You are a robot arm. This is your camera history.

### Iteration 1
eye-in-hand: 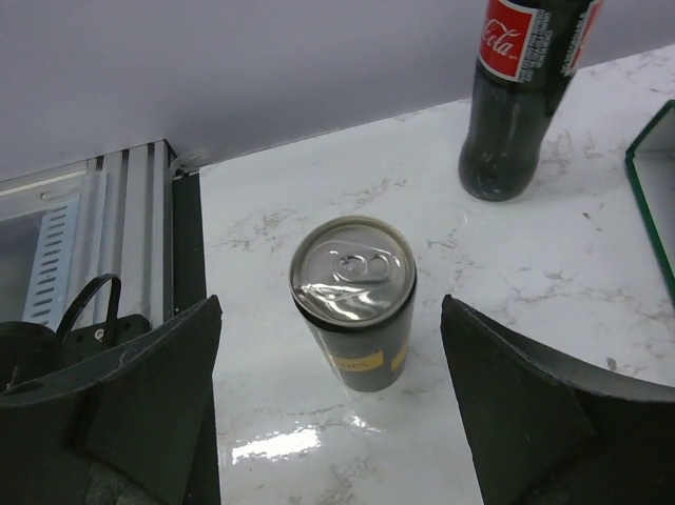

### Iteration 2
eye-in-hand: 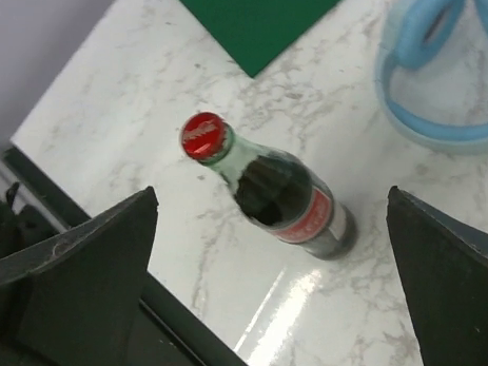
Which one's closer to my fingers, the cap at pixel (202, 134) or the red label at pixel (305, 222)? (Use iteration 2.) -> The cap
